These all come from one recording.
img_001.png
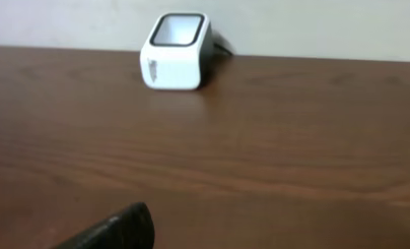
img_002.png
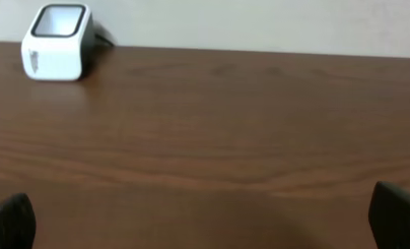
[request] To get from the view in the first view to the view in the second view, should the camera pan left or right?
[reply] right
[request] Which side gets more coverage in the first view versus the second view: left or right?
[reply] left
